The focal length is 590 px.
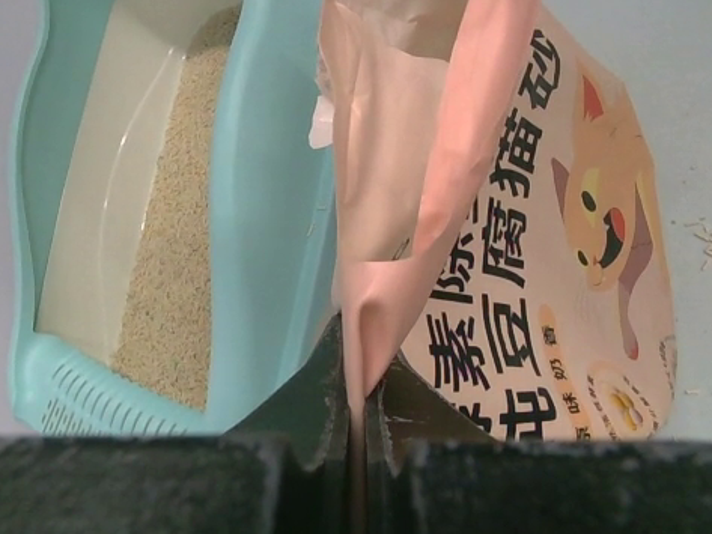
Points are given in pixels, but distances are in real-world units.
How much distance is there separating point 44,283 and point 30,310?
28mm

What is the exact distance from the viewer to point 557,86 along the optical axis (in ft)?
0.678

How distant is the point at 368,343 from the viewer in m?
0.097

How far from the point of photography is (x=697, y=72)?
0.329 metres

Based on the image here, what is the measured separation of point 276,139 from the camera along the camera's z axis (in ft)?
1.062

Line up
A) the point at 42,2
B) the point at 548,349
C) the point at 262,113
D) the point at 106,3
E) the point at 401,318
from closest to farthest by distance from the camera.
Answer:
the point at 401,318 → the point at 548,349 → the point at 262,113 → the point at 42,2 → the point at 106,3

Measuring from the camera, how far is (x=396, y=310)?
98 millimetres

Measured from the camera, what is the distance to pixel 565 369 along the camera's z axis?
20.3cm

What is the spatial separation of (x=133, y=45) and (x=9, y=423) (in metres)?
0.390

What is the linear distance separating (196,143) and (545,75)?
43.4 centimetres

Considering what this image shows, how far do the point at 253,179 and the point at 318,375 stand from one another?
9.13 inches

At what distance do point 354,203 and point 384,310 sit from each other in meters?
0.020

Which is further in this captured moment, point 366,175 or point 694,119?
point 694,119

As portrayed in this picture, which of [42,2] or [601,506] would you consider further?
[42,2]

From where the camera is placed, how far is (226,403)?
334 mm

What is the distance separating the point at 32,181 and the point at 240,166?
27.6 cm

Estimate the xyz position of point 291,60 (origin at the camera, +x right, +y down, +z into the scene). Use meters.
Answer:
(-0.036, -0.115, 0.323)

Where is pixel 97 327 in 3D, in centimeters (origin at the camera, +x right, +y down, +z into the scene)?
(-24.9, 5.8, 57.1)

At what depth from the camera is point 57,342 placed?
509 mm

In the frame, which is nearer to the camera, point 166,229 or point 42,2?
point 42,2

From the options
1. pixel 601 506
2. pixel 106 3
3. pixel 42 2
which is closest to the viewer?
pixel 601 506

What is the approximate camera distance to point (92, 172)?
552mm

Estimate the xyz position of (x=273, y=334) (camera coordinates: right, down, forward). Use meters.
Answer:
(-0.047, 0.038, 0.336)
